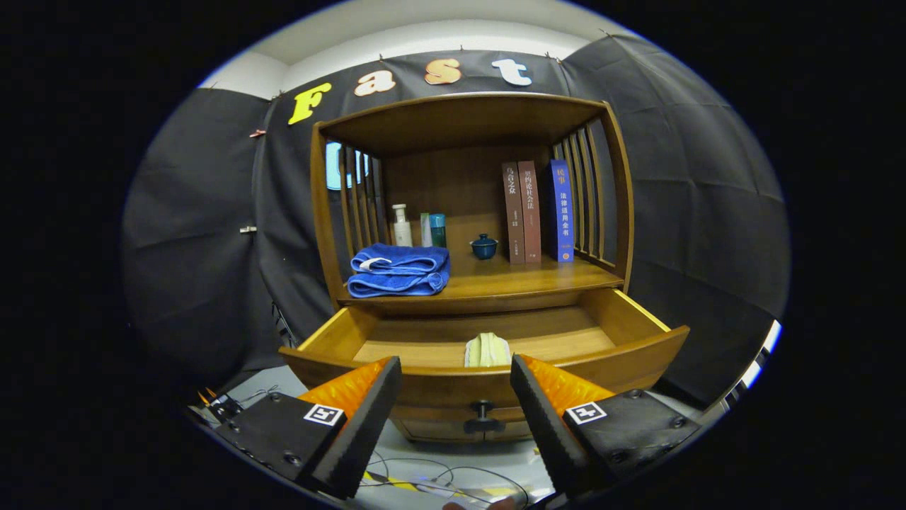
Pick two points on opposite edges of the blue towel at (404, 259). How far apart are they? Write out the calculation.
Actual span ≈ 17.3 cm
Endpoints: (352, 257), (446, 261)
Span in pixels = sqrt((446 - 352)^2 + (261 - 257)^2) = 94 px
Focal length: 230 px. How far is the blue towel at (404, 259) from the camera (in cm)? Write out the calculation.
Distance from the camera = focal length * actual span / span in pixels = 230 * 17.3 / 94 = 42.3 cm
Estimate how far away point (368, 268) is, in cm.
38.6
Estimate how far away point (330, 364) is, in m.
0.20
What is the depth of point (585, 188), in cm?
45.8
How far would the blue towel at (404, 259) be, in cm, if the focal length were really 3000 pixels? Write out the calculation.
Distance from the camera = focal length * actual span / span in pixels = 3000 * 17.3 / 94 = 552.1 cm
